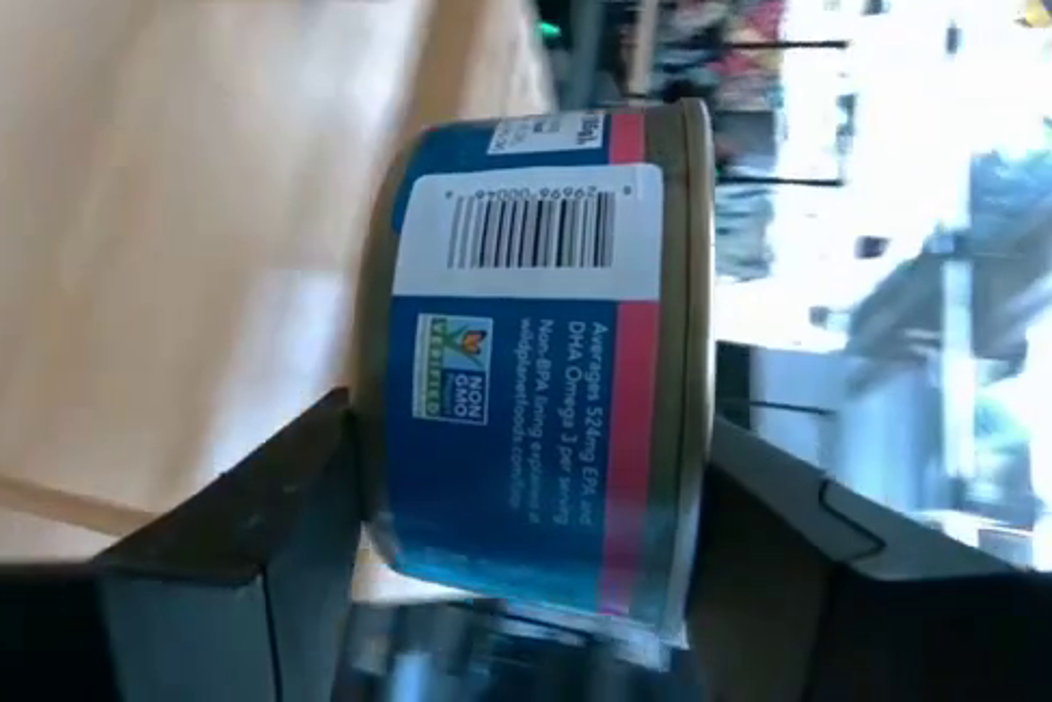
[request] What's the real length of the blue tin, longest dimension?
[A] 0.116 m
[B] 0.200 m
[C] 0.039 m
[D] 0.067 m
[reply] D
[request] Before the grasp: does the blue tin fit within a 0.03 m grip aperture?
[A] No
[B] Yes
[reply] A
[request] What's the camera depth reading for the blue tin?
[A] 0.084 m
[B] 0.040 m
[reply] A
